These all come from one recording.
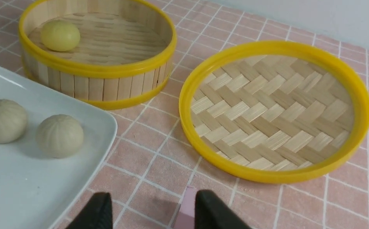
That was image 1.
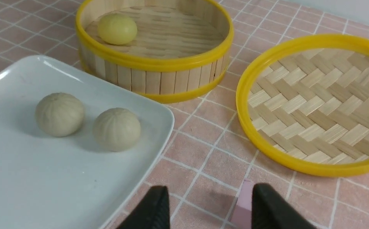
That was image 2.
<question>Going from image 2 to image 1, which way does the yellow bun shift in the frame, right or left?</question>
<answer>left</answer>
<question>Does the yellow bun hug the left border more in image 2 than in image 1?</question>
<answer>no</answer>
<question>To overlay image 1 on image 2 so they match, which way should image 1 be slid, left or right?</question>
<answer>right</answer>
